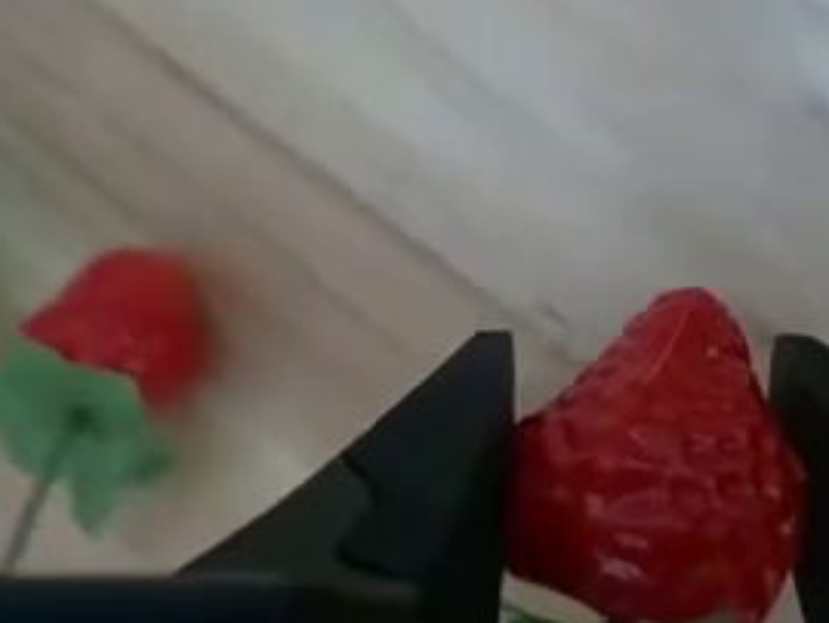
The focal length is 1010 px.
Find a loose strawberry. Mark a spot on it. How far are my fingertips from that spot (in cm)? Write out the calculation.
Where the fingertips would meet: at (649, 380), depth ≈ 10.9 cm
Loose strawberry: at (118, 325), depth ≈ 12.6 cm
Ahead = object depth - fingertip depth = 12.6 - 10.9 = 1.7 cm
Right of the fingertips ≈ -6.5 cm
Down from the fingertips ≈ -0.4 cm
Total distance = √(ahead² + right² + down²) = √(1.7² + (-6.5)² + (-0.4)²) = 6.7 cm
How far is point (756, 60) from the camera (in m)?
0.13
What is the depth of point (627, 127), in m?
0.13
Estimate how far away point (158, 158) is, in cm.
14.4
